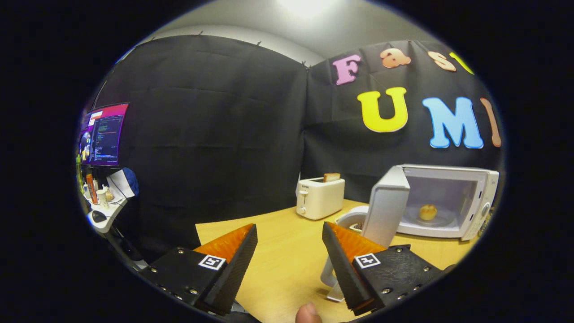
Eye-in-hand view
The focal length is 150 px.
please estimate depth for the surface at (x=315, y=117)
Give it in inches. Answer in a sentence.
The camera sees the surface at (x=315, y=117) at a depth of 39.9 in.

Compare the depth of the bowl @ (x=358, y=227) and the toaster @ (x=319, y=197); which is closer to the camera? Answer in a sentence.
Of the bowl @ (x=358, y=227) and the toaster @ (x=319, y=197), the one in front from the camera's view is the bowl.

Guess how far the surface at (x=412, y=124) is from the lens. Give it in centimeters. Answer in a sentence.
The surface at (x=412, y=124) appears at a camera distance of 50.7 cm.

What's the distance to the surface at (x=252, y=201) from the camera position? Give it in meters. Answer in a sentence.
From where the picture was taken, the surface at (x=252, y=201) is about 0.870 m away.

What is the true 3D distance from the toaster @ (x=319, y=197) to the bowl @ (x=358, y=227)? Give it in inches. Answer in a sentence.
The vector from the toaster @ (x=319, y=197) to the bowl @ (x=358, y=227) has a length of 7.5 in.

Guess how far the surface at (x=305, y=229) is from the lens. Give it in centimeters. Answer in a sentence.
From the viewpoint of this photo, the surface at (x=305, y=229) is 47.3 cm away.

